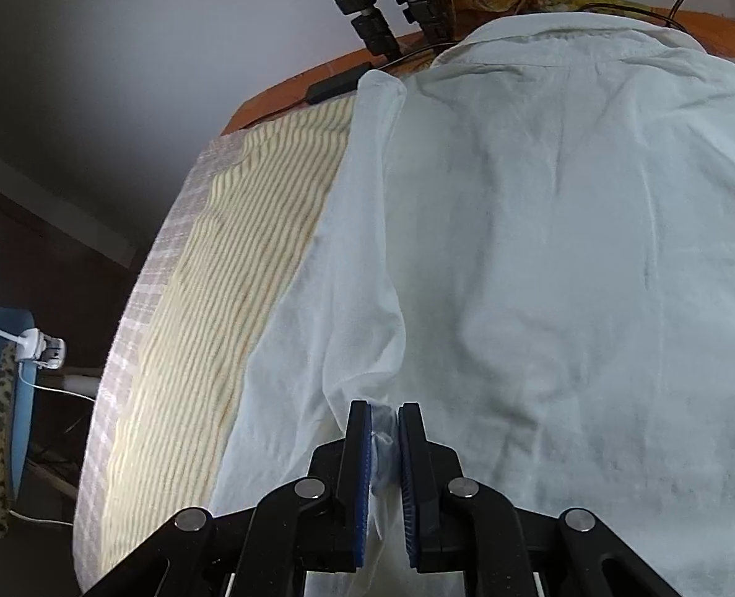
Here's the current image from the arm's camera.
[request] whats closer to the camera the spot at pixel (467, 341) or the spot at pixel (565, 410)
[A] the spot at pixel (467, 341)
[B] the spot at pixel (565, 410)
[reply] [B] the spot at pixel (565, 410)
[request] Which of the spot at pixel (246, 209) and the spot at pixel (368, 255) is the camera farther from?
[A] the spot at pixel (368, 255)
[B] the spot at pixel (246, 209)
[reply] [B] the spot at pixel (246, 209)
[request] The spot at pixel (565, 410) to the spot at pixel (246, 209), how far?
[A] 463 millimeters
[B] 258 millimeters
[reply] [B] 258 millimeters
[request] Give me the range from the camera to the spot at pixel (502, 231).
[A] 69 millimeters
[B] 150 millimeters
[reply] [B] 150 millimeters
